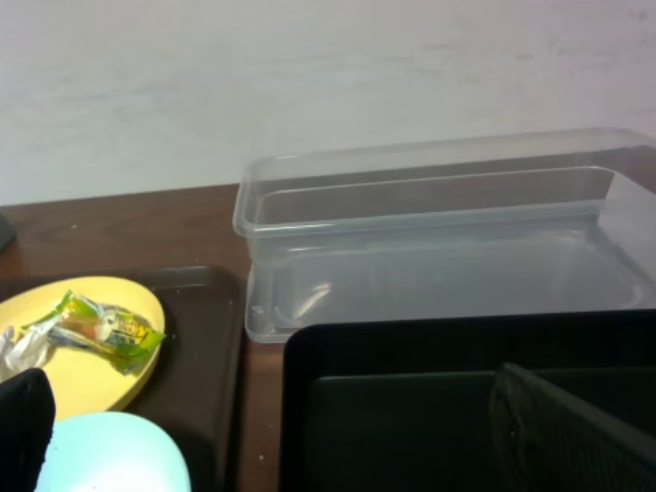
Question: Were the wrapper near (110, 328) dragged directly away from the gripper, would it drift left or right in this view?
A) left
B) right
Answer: A

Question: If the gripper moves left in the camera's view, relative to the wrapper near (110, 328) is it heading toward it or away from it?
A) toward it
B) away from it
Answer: A

